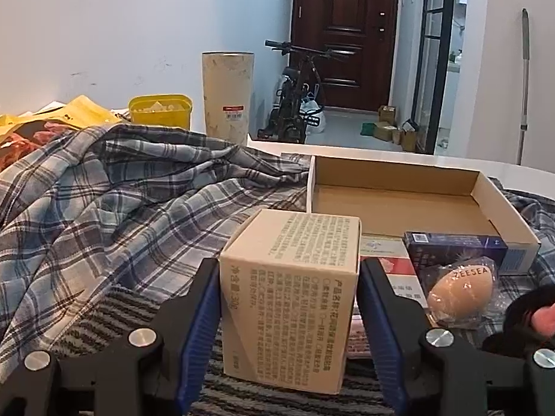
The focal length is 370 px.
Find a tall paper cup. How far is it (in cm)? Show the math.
Pixel: (229, 71)
Opposite edges: (203, 98), (250, 98)
Span in the image = 250 - 203 = 47 px
Real span ≈ 7.2 cm
Depth = focal length × real span / span in the image = 370 × 7.2 / 47 = 56.7 cm
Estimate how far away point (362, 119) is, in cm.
394.9
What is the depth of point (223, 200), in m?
0.437
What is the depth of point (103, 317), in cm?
19.4
